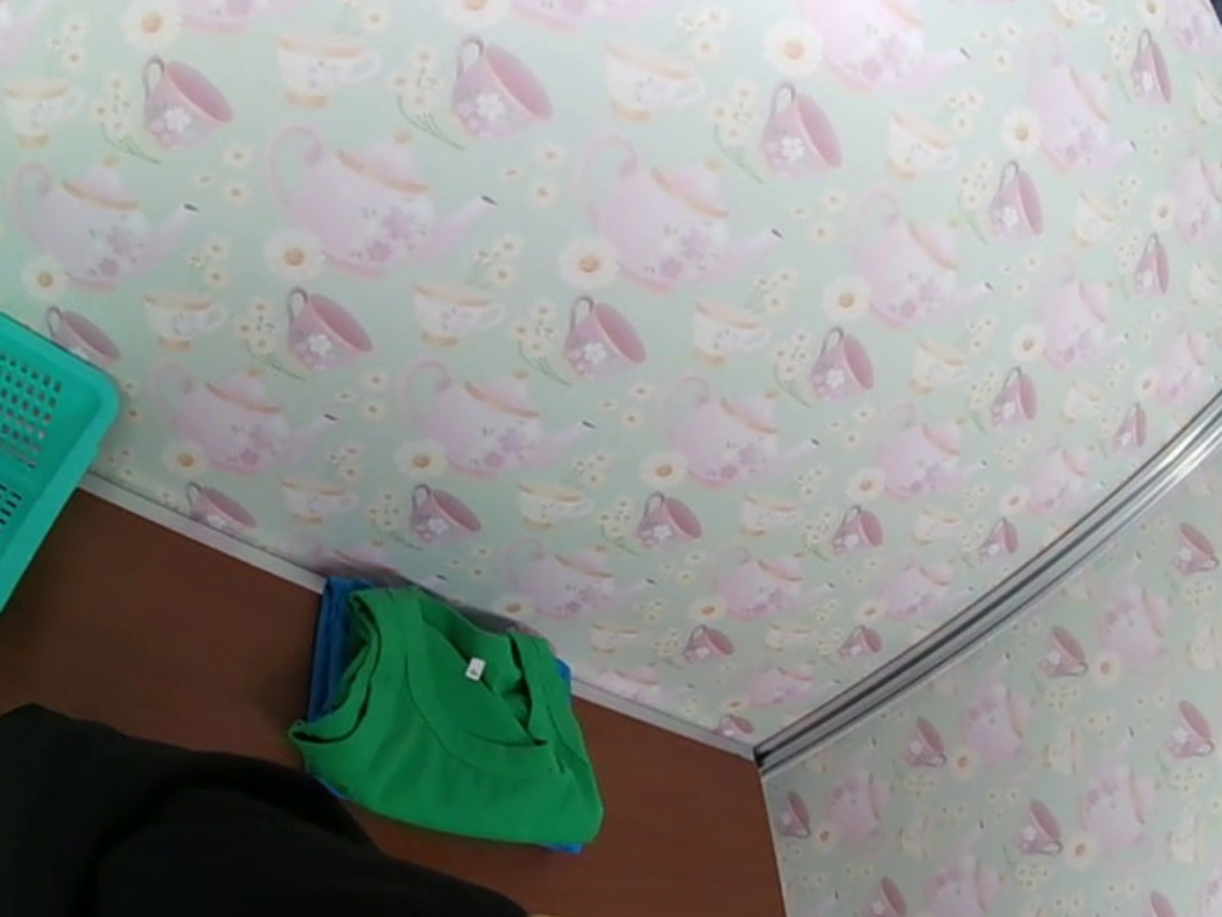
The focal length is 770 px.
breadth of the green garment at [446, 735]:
9.0 inches
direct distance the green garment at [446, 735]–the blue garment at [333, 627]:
5.3 inches
